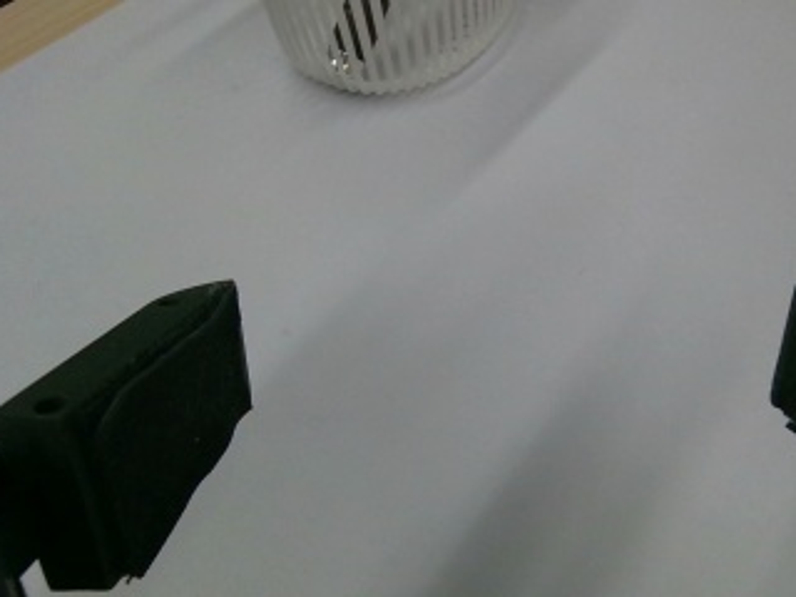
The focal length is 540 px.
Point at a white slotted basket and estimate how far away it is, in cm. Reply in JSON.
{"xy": [374, 46], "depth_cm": 22.2}
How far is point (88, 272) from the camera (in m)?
0.21
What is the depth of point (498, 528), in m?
0.16
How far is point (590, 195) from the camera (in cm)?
21.8
